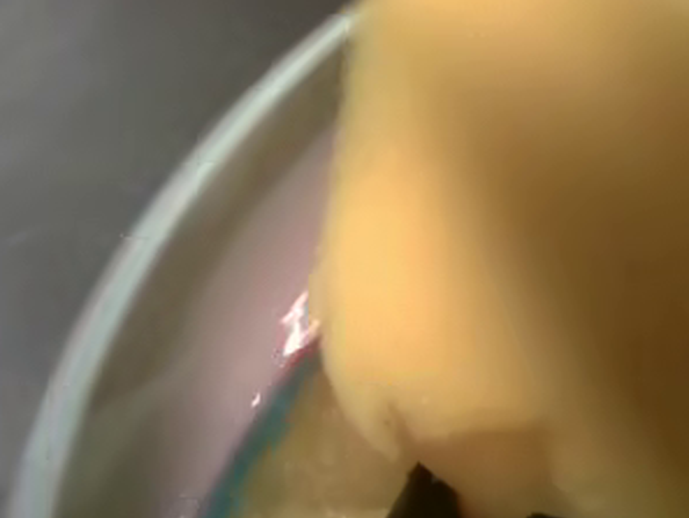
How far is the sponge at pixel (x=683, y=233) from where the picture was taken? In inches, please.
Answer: roughly 4.1 inches
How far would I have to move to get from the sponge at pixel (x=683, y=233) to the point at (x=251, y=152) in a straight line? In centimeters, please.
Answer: roughly 6.2 centimeters
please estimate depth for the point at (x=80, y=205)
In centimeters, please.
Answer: roughly 10.0 centimeters
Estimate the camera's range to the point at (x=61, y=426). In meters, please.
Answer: roughly 0.107 meters
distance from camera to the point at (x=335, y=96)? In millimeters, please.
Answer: roughly 102 millimeters
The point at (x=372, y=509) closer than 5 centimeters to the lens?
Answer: no
